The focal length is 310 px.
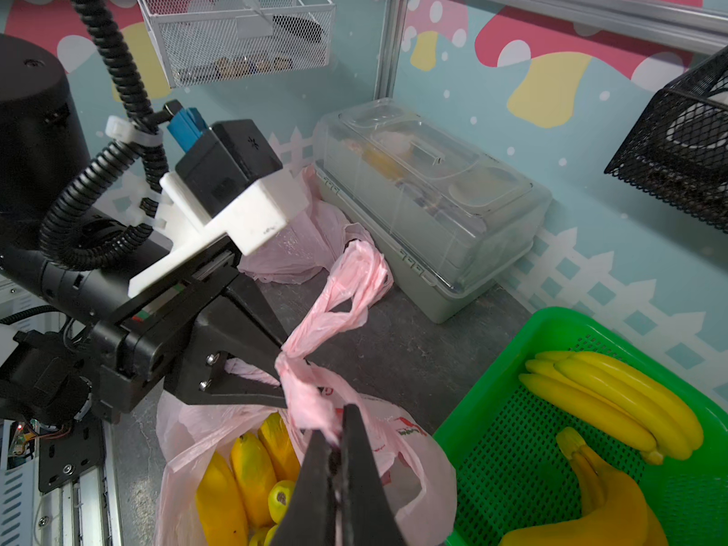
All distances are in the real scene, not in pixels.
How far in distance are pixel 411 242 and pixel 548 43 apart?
347 mm

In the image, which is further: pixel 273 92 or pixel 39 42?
pixel 273 92

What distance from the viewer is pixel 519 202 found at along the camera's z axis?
0.482 meters

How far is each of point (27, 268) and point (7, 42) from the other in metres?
0.108

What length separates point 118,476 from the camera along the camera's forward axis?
377mm

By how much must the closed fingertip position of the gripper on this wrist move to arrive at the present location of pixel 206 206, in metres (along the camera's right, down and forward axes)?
(-0.059, -0.075, 0.029)

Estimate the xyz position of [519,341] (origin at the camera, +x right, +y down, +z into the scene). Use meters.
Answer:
(0.225, 0.092, 0.479)

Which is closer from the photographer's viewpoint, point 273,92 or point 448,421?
point 448,421

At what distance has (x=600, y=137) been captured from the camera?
48.6 centimetres

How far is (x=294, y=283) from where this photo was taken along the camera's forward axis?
0.602 meters

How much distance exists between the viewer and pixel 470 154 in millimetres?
551

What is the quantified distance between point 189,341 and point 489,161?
1.757 feet

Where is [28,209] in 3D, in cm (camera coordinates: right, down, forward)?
(-15.6, -2.7, 12.6)

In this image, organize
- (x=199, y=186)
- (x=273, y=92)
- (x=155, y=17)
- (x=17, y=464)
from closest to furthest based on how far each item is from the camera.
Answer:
(x=199, y=186) < (x=155, y=17) < (x=17, y=464) < (x=273, y=92)

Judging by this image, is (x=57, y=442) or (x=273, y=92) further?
(x=273, y=92)

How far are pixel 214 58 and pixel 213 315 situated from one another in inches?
15.97

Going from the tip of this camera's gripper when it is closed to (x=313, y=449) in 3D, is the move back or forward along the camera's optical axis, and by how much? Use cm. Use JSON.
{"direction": "back", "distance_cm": 1.9}

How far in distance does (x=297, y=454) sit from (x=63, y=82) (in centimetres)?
21.4

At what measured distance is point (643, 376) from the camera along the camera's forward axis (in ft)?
1.440

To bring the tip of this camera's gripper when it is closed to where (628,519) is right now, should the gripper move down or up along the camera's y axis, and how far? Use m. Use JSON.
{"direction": "down", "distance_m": 0.184}

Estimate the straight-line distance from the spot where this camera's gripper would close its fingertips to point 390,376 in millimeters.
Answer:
437

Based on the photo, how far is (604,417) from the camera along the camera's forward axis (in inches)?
17.63

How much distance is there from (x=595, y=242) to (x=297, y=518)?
630mm

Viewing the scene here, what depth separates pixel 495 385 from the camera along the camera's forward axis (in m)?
0.447

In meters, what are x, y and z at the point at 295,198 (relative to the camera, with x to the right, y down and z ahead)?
(-0.030, -0.030, 0.129)

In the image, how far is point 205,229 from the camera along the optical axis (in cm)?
12.7

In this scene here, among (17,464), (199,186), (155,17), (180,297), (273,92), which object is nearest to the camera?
(199,186)
